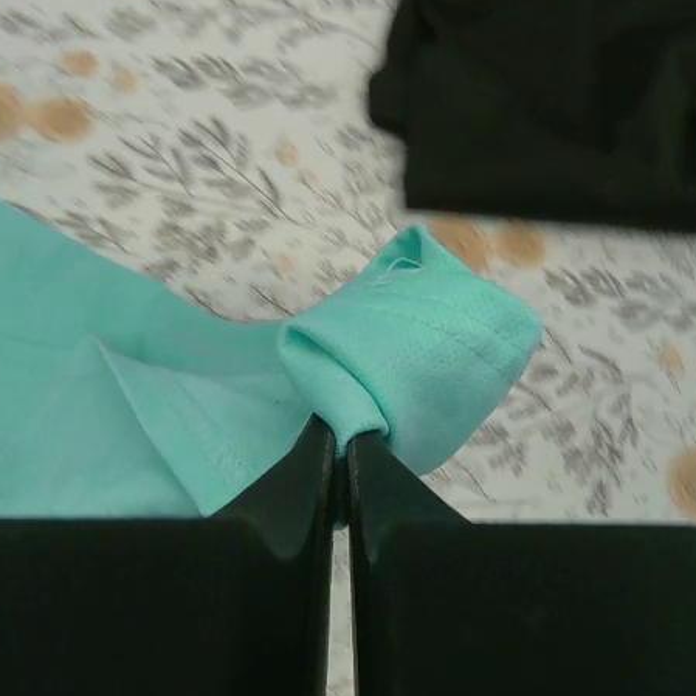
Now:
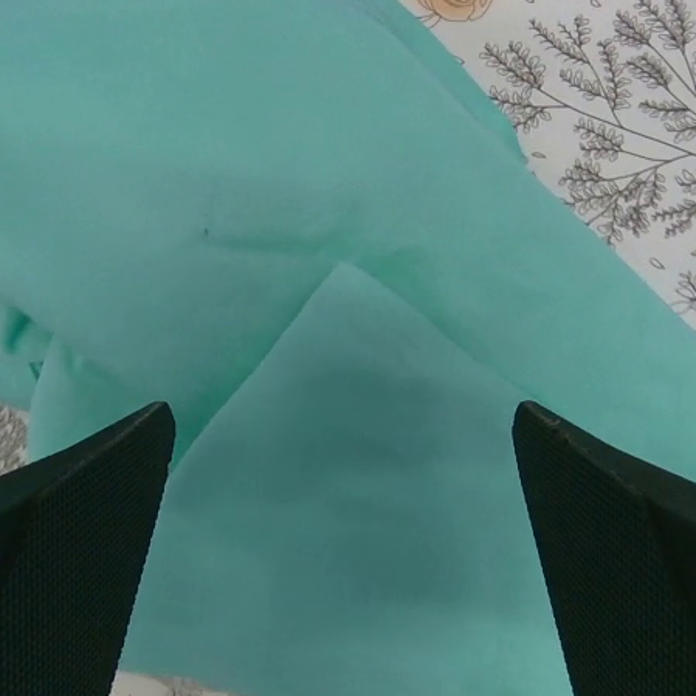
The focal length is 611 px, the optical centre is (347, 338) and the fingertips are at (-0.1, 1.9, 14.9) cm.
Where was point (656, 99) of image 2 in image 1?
[213, 176]
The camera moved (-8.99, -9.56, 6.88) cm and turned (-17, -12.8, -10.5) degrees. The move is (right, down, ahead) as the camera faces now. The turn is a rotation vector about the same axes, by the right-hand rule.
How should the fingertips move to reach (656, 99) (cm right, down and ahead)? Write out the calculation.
In image 1: (213, 176)
Lens distortion: small
With the camera's turn undone = (213, 176) rotated by (17, 12.8, 10.5) degrees = (396, -48)
Disparity in x = 396 - 656 = -260 px
Pixels from centre = 396 - 347 = 49 px
Depth = (focal length * move right - pixels from centre * move ahead) / disparity = (611 * (-8.99) - 49 * 6.88) / (-260) = (-5492.89 - 337.12) / (-260) = -5830.01 / (-260) = 22.4 cm
Right of the camera ~ 11.5 cm
Down from the camera ~ -8.9 cm
From the fingertips = (right, down, depth) - fingertips = (11.5, -8.9, 22.4) - (-0.1, 1.9, 14.9) = (11.6, -10.8, 7.5) cm
Between the fingers? no
